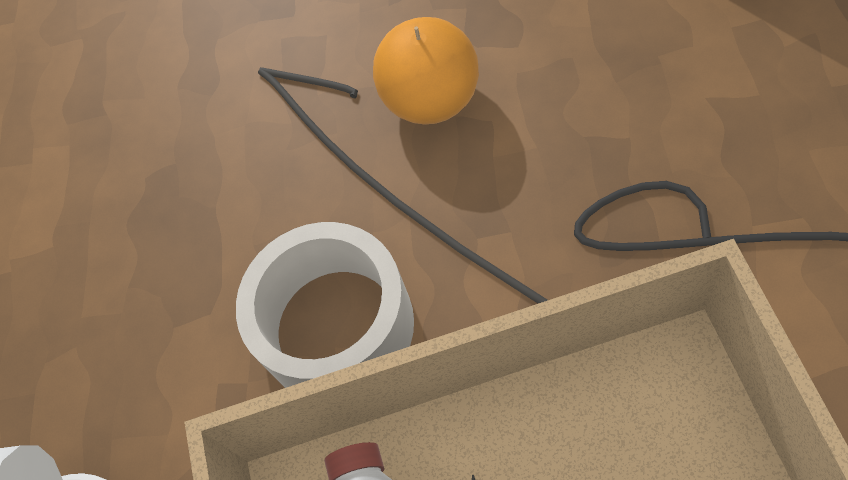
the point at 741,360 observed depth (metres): 0.46
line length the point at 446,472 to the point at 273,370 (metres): 0.11
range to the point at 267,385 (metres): 0.51
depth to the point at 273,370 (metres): 0.46
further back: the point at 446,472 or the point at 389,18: point at 389,18
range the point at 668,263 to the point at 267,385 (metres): 0.25
